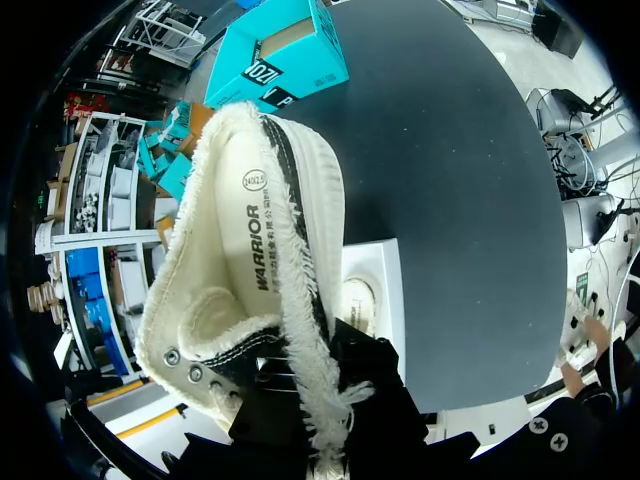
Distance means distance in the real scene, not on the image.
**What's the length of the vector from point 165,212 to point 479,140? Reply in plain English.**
The Euclidean distance from point 165,212 to point 479,140 measures 2161mm.

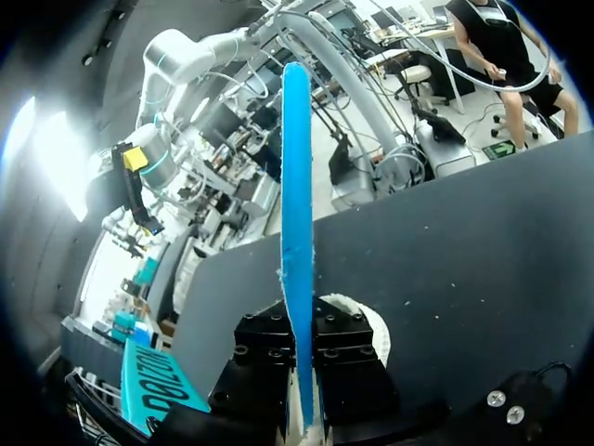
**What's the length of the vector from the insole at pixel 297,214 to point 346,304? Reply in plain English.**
The Euclidean distance from the insole at pixel 297,214 to point 346,304 measures 97mm.

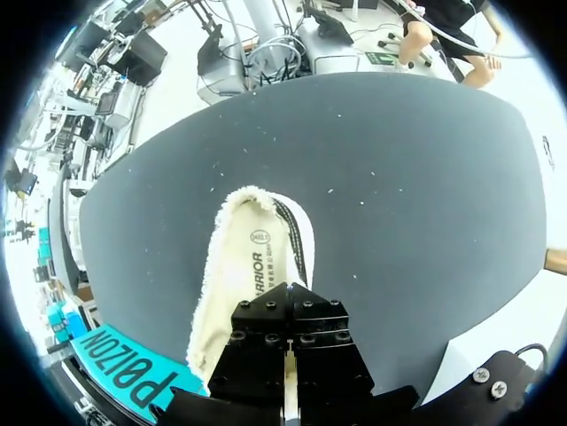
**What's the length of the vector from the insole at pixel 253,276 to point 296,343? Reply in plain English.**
The Euclidean distance from the insole at pixel 253,276 to point 296,343 measures 77mm.

